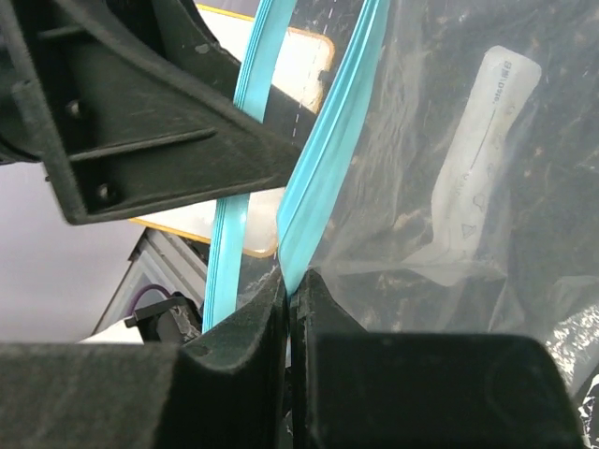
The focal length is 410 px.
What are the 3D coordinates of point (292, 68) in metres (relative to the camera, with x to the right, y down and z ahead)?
(-0.008, -0.198, 0.519)

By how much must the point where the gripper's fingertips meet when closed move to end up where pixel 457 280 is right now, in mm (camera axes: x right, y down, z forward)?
(147, 32, 216)

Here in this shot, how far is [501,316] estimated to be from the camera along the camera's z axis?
0.343m

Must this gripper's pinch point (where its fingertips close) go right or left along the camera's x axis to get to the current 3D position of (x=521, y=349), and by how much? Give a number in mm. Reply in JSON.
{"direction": "right", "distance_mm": 21}

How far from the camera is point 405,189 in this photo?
39.8cm

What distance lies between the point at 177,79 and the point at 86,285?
656mm

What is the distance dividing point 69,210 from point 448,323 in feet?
1.067

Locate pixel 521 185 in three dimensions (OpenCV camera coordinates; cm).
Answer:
(20.5, -3.6, 36.5)

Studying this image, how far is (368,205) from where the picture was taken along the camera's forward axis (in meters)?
0.421

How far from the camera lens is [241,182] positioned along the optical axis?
14.8cm

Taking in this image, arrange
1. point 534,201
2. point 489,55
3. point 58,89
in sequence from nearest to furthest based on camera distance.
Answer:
point 58,89 → point 534,201 → point 489,55

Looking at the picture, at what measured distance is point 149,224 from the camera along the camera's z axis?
0.503m

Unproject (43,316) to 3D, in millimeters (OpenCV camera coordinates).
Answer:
(-416, 150, 668)

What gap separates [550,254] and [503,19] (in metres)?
0.257

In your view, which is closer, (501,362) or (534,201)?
(501,362)

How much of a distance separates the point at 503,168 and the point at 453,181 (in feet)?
0.151

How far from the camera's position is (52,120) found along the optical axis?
5.31 inches

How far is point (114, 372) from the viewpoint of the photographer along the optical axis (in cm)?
3.2

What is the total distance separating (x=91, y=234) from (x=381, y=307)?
0.482m

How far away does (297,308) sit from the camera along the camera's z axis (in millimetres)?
111

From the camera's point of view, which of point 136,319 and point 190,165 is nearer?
point 190,165

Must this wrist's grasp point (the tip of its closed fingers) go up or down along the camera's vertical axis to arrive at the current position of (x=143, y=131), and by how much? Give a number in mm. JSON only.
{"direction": "up", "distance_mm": 52}

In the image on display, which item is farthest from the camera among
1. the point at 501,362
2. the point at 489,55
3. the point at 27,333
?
the point at 27,333

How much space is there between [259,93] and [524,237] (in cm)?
30.3

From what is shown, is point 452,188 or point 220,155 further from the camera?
point 452,188

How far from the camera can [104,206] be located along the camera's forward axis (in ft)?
0.494

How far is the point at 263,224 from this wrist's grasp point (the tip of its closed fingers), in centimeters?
35.1
